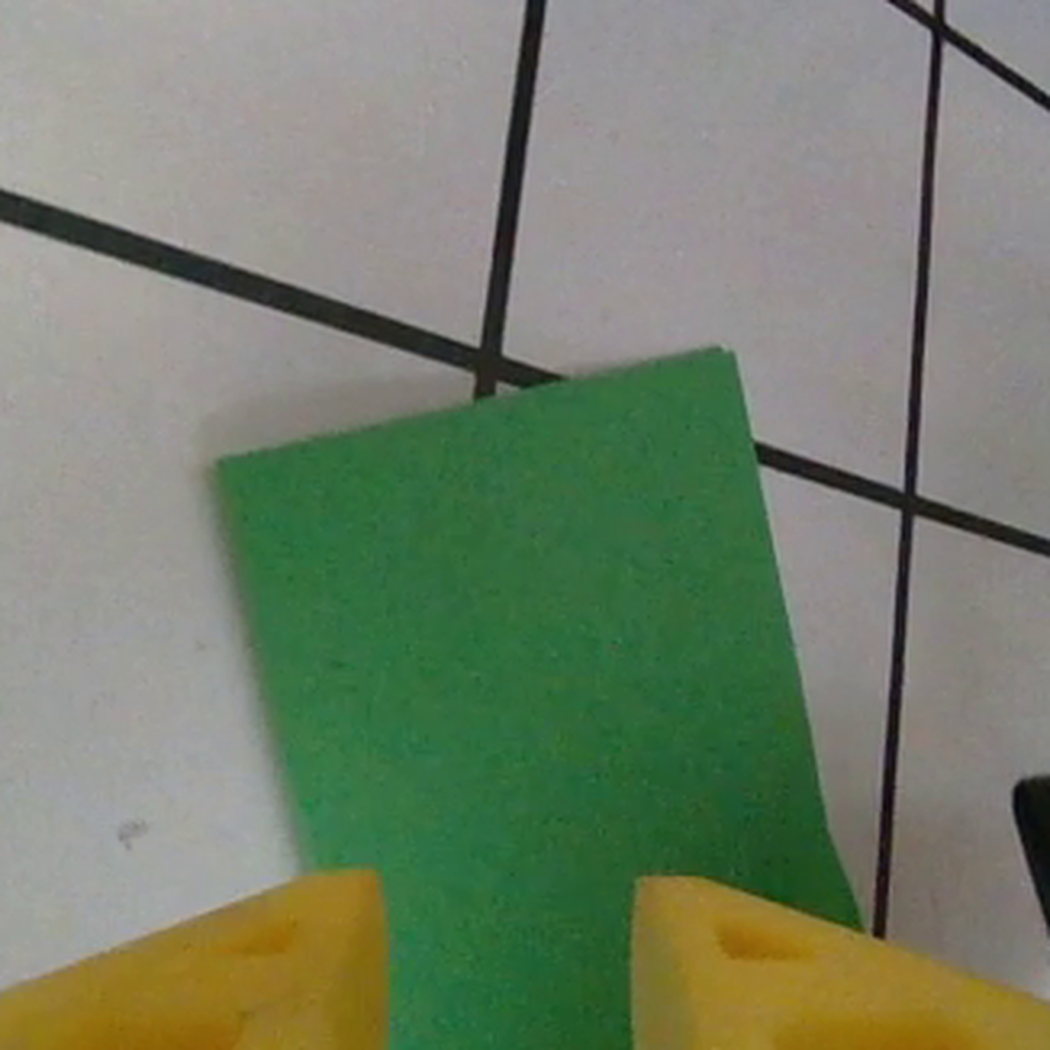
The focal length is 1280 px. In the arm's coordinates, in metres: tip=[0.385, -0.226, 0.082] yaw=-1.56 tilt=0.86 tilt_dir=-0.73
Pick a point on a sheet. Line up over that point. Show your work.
Sheet: pixel (526, 658)
Spot straight below the gripper: (130, 825)
Error right in the picture ≈ 0.058 m
Error up in the picture ≈ 0.018 m
Picture right, in the arm's axes = (cos(yaw), sin(yaw)) = (cos(-1.56), sin(-1.56)) = (0.011, -1.000)
Picture up, in the arm's axes = (-sin(yaw), cos(yaw)) = (1.000, 0.011)
Move = error right × picture right + error up × picture up = 0.058 × (0.011, -1.000) + 0.018 × (1.000, 0.011) = (0.019, -0.058) m
Target = tip + move = (0.385, -0.226) + (0.019, -0.058) = (0.404, -0.284) m
Length of the move = √(0.019² + (-0.058)²) = 0.061 m
Lined up to begin with (within 0.02 m)? 0.061 ≥ 0.02, so no
